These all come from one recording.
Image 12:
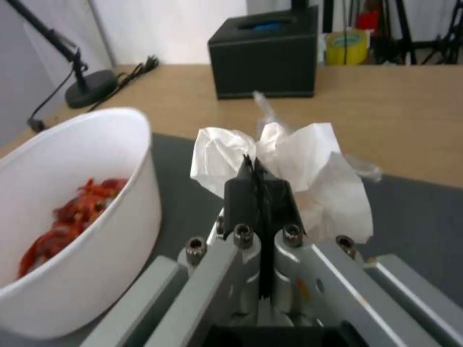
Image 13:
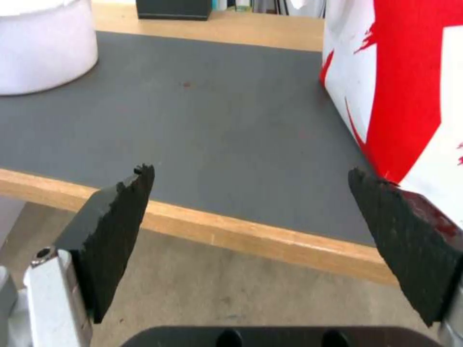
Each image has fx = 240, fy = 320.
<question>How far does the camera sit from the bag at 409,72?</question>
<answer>18.6 cm</answer>
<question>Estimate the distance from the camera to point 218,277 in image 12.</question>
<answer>7.2 cm</answer>
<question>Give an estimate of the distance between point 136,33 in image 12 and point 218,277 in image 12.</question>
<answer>81.0 cm</answer>
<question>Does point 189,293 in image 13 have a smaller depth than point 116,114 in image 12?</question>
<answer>no</answer>
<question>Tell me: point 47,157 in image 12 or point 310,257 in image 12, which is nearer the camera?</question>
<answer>point 310,257 in image 12</answer>
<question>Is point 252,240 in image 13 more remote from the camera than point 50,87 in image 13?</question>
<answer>no</answer>
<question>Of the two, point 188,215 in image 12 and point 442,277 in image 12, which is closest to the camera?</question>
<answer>point 442,277 in image 12</answer>
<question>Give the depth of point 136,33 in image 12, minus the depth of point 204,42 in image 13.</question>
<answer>19.7 cm</answer>
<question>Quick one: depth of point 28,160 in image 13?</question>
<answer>28.1 cm</answer>
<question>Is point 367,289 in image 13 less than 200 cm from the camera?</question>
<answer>yes</answer>
